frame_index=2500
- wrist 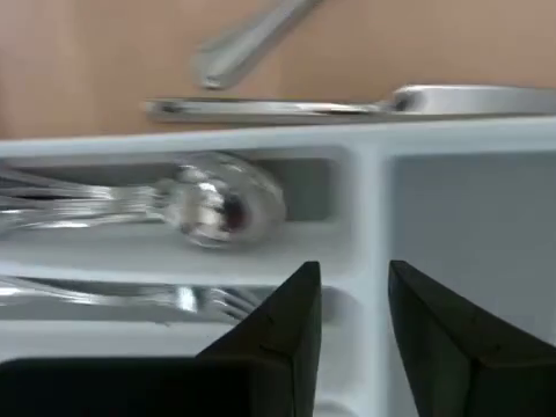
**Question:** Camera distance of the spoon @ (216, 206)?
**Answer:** approximately 16.1 centimeters

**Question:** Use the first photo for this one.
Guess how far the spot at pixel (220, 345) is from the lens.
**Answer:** approximately 6.1 centimeters

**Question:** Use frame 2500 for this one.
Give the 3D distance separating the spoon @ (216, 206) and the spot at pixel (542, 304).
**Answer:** approximately 16.5 centimeters

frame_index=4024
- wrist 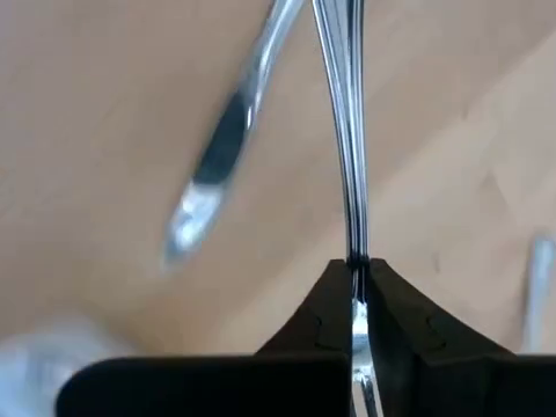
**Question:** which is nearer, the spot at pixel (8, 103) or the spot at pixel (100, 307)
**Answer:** the spot at pixel (8, 103)

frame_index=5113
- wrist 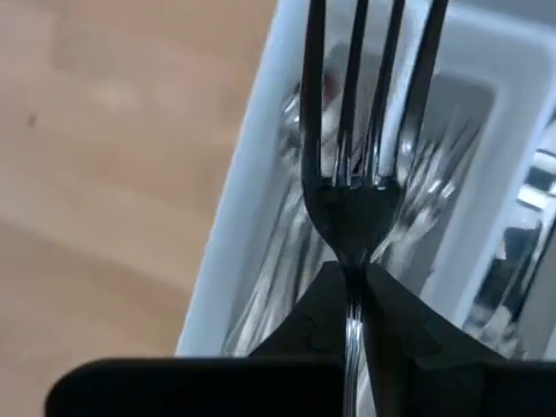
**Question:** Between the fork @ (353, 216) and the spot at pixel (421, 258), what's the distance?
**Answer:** approximately 11.2 centimeters

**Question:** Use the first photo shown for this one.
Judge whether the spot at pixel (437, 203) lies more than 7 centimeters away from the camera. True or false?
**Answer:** true

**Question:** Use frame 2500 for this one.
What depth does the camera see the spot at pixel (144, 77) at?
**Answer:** approximately 18.3 centimeters

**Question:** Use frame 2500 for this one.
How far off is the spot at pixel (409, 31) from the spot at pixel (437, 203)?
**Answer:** approximately 7.9 centimeters

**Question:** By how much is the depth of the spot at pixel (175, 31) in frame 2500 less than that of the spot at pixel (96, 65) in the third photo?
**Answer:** 6.9 centimeters

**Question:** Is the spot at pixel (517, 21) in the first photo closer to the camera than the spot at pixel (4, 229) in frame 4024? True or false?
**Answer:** true

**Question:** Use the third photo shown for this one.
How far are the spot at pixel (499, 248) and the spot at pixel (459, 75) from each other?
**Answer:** approximately 8.7 centimeters

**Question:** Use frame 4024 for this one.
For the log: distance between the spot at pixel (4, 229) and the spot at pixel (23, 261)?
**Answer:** approximately 1.7 centimeters

